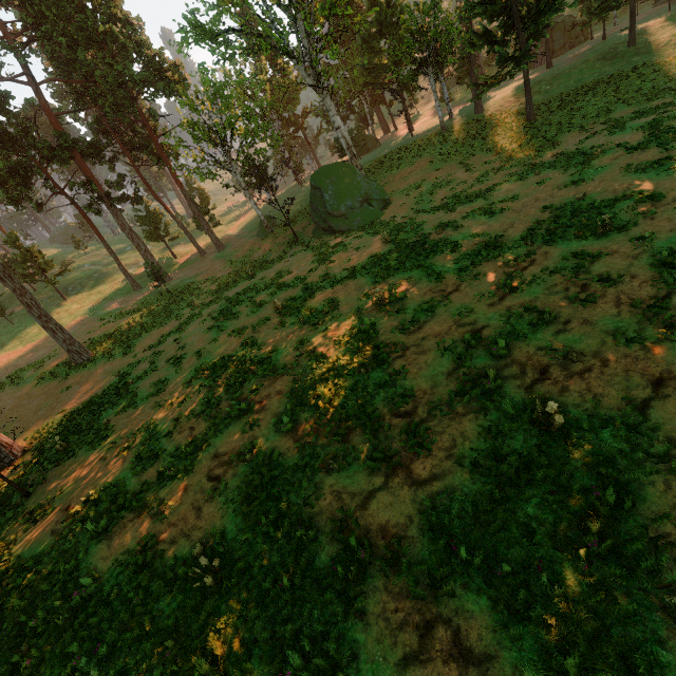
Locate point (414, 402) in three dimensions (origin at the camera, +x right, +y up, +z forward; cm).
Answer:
(217, -184, 958)

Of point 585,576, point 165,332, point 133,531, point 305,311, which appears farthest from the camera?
point 165,332

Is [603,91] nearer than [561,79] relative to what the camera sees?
Yes

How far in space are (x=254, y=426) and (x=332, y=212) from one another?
2244 cm

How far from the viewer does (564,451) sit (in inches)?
270

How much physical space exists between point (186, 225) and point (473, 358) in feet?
199

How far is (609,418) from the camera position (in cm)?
700

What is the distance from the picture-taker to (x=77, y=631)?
7934 millimetres

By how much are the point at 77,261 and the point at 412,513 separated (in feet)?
210

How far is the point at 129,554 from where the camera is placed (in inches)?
360

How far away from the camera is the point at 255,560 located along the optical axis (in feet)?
25.0

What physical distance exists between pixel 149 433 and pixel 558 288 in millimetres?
16277

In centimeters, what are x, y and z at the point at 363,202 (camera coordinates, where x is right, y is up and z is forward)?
(221, 1159, 2886)

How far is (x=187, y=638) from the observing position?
22.3 ft

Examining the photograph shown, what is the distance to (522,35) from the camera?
24672mm

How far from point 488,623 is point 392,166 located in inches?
1348

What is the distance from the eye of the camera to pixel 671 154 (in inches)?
612

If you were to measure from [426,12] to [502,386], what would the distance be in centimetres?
3191

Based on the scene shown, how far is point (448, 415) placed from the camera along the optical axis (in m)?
8.79

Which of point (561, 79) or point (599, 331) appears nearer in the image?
point (599, 331)

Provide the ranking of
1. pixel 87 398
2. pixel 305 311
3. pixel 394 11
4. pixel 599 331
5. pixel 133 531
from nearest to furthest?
pixel 599 331 → pixel 133 531 → pixel 305 311 → pixel 87 398 → pixel 394 11

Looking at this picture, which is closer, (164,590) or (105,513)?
(164,590)

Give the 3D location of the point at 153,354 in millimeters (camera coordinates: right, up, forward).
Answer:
(-11750, -1044, 21547)
